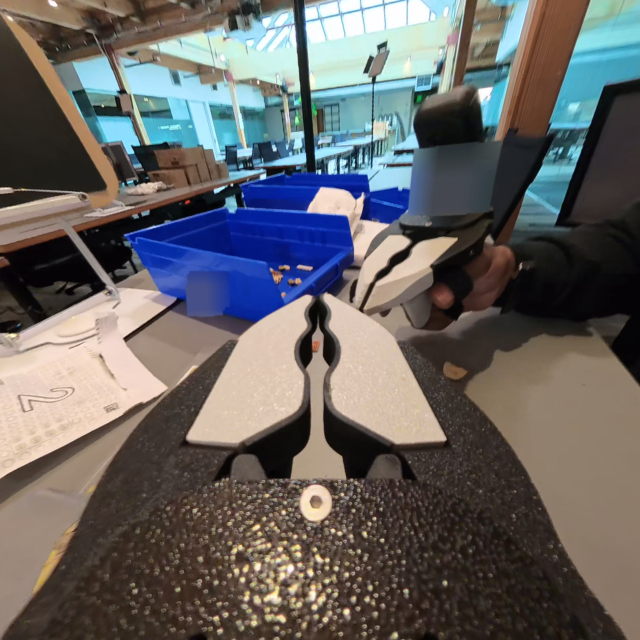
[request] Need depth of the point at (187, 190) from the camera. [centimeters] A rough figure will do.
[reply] The camera is 209 centimeters from the point at (187, 190).
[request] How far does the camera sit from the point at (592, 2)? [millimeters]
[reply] 3188 millimeters, roughly.
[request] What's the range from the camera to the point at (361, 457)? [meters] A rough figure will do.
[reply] About 0.07 meters.
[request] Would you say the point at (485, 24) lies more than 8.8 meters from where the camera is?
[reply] No.
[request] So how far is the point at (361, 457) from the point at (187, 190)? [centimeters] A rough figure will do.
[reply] 250 centimeters
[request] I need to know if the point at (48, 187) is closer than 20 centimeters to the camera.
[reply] No.
